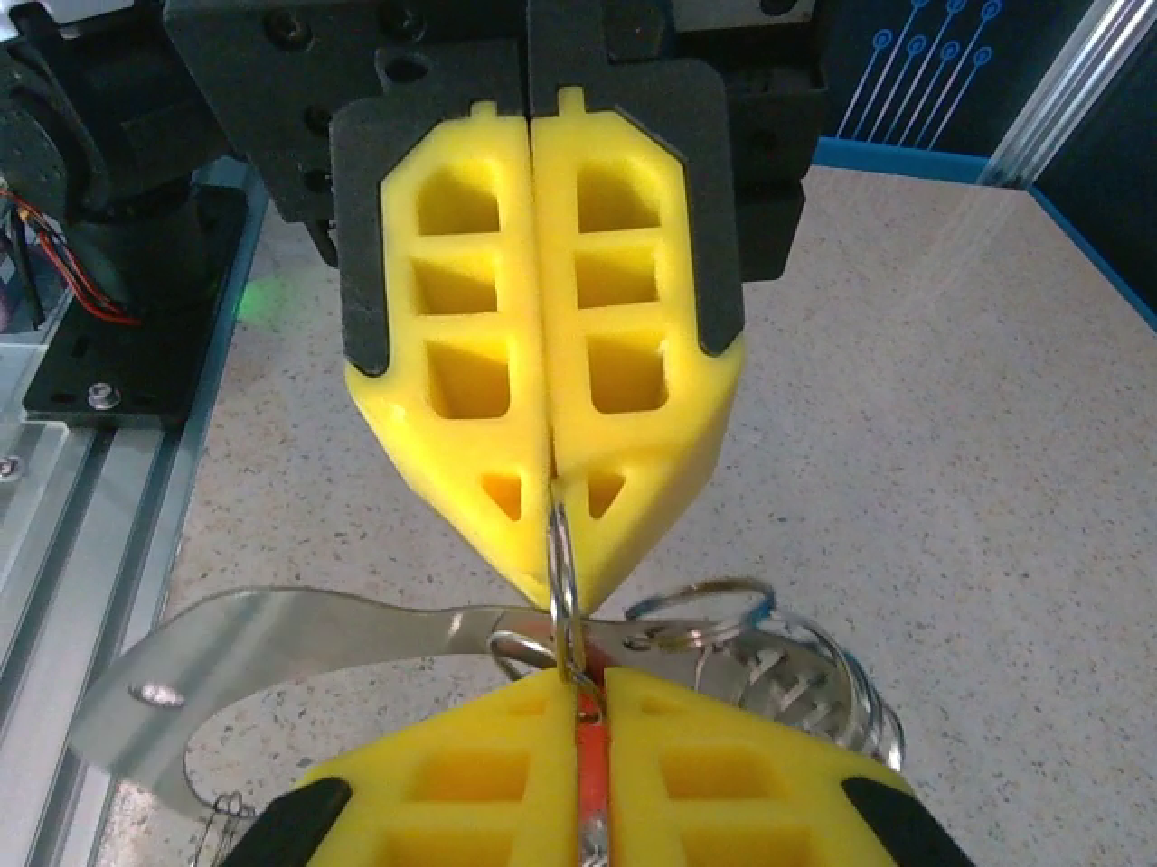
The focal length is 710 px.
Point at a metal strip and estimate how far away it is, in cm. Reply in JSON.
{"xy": [1110, 31], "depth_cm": 65.4}
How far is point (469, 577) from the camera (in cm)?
32.7
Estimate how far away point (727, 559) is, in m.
0.360
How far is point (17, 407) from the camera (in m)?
0.338
